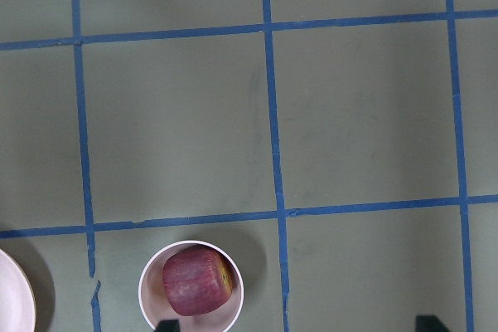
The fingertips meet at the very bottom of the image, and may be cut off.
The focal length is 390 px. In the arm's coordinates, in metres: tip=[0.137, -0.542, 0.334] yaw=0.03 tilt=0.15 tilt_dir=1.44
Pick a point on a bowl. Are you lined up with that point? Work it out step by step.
Bowl: at (200, 329)
Where the gripper would land: (273, 246)
Error right in the picture ≈ -0.090 m
Error up in the picture ≈ -0.094 m
Picture right, in the arm's axes = (cos(yaw), sin(yaw)) = (cos(0.03), sin(0.03)) = (1.000, 0.030)
Picture up, in the arm's axes = (-sin(yaw), cos(yaw)) = (-0.030, 1.000)
Move = error right × picture right + error up × picture up = -0.090 × (1.000, 0.030) + (-0.094) × (-0.030, 1.000) = (-0.087, -0.097) m
Goal = tip + move = (0.137, -0.542) + (-0.087, -0.097) = (0.050, -0.639) m
Distance to move = √((-0.087)² + (-0.097)²) = 0.130 m
Lined up (within 0.02 m)? 0.130 ≥ 0.02, so no
